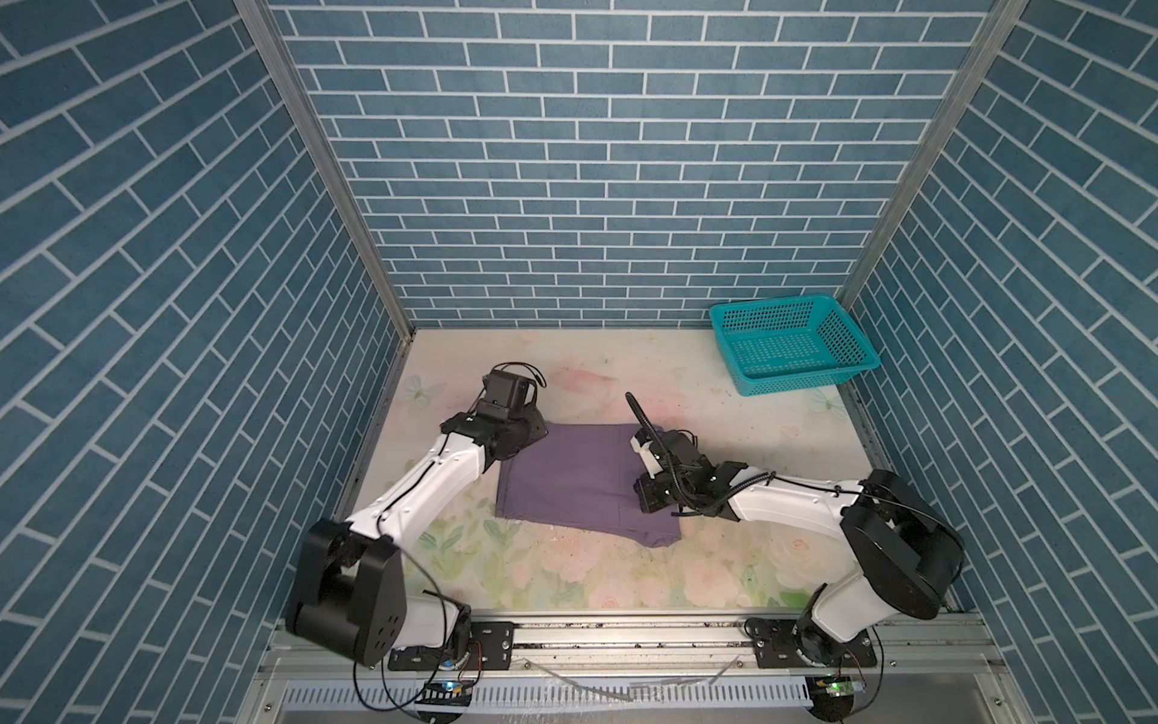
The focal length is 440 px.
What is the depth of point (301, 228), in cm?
83.6
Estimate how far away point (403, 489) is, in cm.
49.4
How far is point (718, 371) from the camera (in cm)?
115.7
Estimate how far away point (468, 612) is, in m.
0.689
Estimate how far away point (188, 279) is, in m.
0.606
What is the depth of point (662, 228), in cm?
102.7
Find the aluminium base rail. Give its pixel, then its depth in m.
(702, 649), 0.765 m
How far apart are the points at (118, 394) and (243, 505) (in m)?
0.258
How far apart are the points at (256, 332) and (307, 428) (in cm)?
21.2
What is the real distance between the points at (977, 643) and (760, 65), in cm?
108.0
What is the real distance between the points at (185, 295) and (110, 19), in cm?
31.2
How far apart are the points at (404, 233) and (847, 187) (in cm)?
99.7
